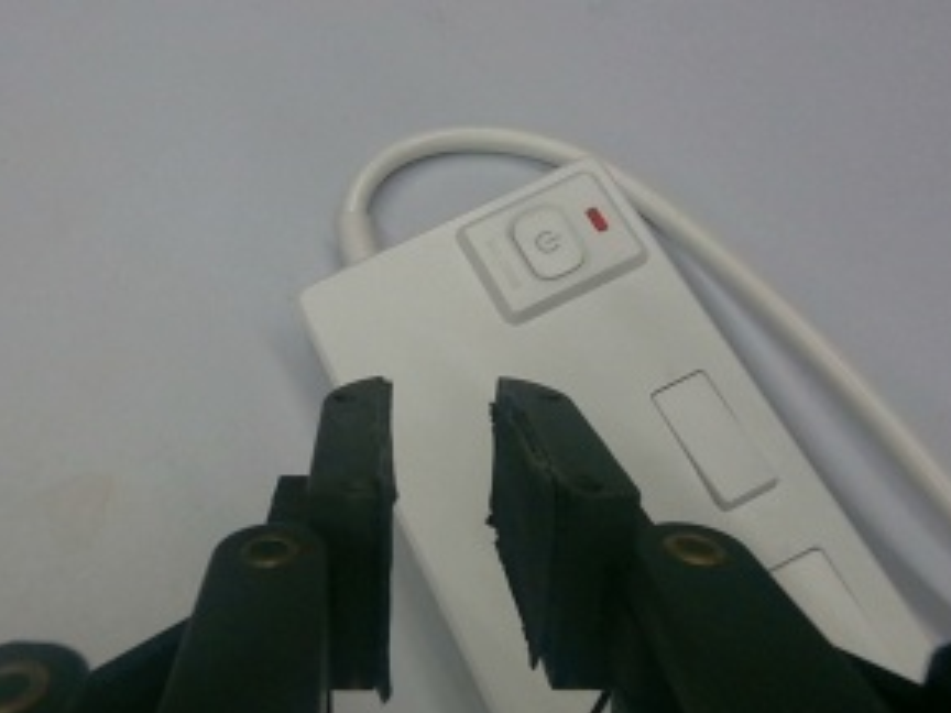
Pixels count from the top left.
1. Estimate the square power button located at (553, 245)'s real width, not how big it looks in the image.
3.7 centimetres.
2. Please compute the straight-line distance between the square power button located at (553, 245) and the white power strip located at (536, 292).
1.3 centimetres.
